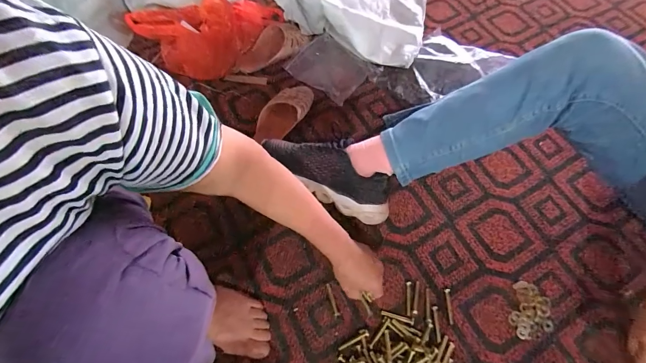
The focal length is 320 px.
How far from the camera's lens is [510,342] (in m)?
0.506

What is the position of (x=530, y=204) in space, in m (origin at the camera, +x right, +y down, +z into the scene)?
(0.401, 0.044, 0.615)

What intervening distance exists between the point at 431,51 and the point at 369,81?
0.148m

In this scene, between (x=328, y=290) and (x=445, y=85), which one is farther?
(x=445, y=85)

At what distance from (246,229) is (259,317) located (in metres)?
0.164

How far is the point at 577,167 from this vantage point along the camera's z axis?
0.642 metres

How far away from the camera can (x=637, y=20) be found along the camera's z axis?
851 millimetres

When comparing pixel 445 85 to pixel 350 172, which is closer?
pixel 350 172

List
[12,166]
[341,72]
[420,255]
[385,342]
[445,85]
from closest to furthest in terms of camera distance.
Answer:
[12,166], [385,342], [420,255], [445,85], [341,72]

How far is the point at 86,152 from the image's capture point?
208 millimetres

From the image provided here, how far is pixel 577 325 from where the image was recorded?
518 millimetres

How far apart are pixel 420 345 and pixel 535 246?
0.286 m

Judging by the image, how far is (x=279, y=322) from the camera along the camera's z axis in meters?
0.518

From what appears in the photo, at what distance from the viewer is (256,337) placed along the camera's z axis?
0.498m

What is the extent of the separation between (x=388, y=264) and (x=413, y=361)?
151 mm

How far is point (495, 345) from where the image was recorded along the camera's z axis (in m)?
0.504

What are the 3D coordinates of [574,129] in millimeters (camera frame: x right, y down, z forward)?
(393, -82, 496)

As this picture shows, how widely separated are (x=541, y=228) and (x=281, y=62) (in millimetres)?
659

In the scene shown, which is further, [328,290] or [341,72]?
[341,72]

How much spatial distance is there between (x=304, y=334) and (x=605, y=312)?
0.500 meters

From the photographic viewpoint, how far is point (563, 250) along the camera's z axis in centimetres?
57.5

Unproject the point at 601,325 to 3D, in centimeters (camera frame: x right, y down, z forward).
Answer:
(45.4, 23.5, 51.7)

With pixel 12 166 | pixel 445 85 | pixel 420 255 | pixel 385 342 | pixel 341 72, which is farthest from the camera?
pixel 341 72
